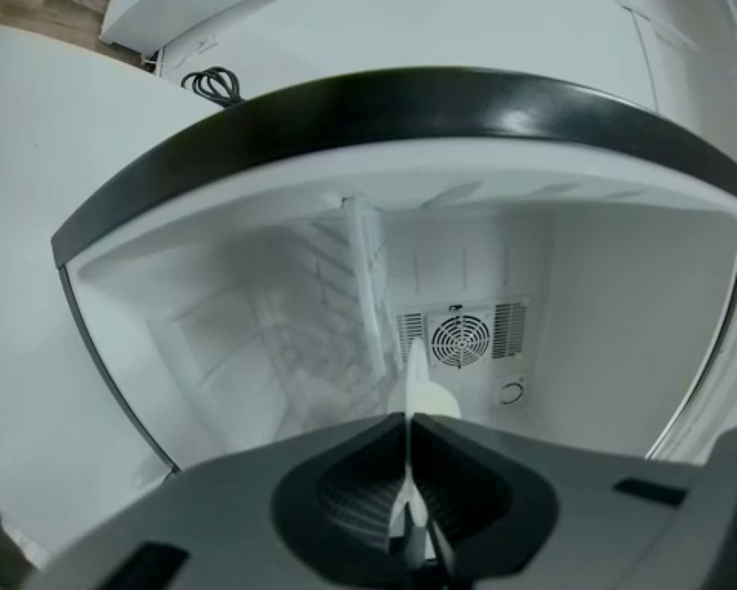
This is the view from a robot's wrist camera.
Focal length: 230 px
how far apart the spot at pixel [252, 401] and the round fan grille @ [461, 341]
[cm] Round it. Leave out the unit. -> 27
Which of the spot at pixel [424, 218] and the round fan grille @ [461, 341] is at the greater distance from the camera? -> round fan grille @ [461, 341]
Okay, the spot at pixel [581, 189] versus the spot at pixel [247, 248]: which one's closer to the camera? -> spot at pixel [581, 189]
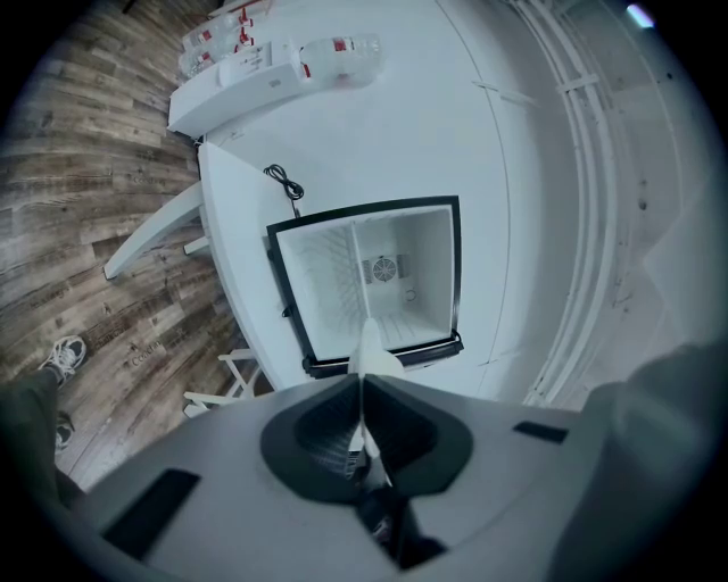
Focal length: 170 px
how far apart the empty fridge @ [377, 285] and the spot at pixel [287, 229]
[cm] Round it. Leave out the unit. -> 38
Which of the spot at pixel [504, 370] and the empty fridge @ [377, 285] is at the greater distance from the camera? -> spot at pixel [504, 370]
Okay, the spot at pixel [394, 329] versus the spot at pixel [360, 315]: which one's closer to the camera? -> spot at pixel [394, 329]
